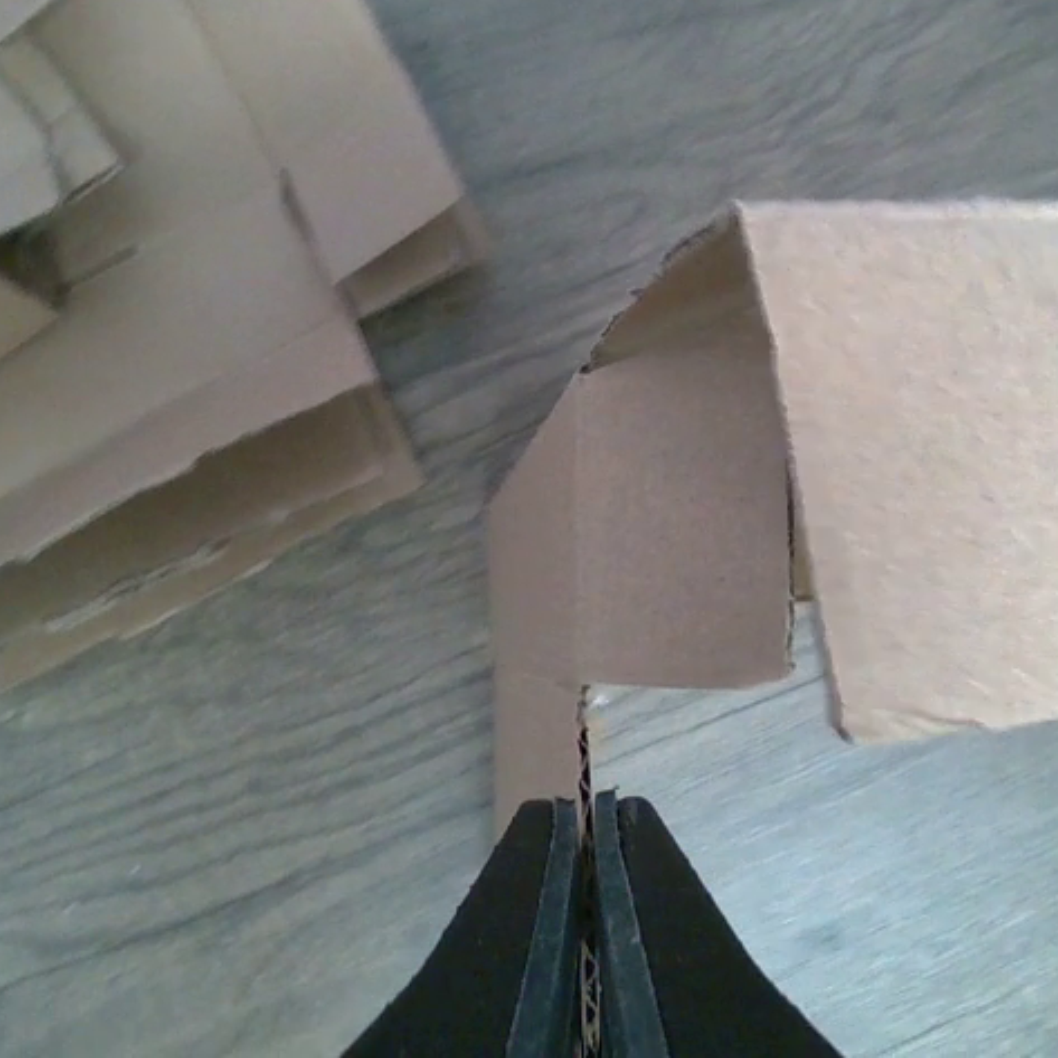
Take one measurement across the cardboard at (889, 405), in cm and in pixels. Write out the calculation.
True span ≈ 4.7 cm
Edge pixels: (883, 205), (899, 737)
Span in pixels = sqrt((899 - 883)^2 + (737 - 205)^2) = 532 px
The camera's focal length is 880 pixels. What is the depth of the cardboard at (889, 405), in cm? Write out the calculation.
Distance from the camera = focal length * true span / span in pixels = 880 * 4.7 / 532 = 7.8 cm
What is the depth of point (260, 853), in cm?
31.5
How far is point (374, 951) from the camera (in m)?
0.32
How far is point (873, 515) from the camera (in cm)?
7.1
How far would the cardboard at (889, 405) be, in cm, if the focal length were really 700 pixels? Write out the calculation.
Distance from the camera = focal length * true span / span in pixels = 700 * 4.7 / 532 = 6.2 cm
